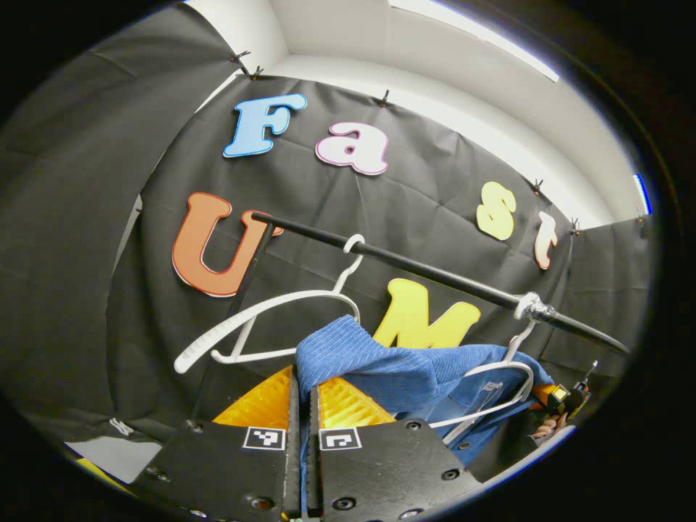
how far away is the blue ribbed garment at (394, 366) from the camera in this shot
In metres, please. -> 0.132
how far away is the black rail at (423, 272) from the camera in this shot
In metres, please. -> 0.254
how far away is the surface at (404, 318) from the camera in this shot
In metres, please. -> 0.575
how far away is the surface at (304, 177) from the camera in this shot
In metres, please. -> 0.604
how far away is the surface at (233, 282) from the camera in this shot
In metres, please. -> 0.527
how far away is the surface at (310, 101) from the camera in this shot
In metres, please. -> 0.645
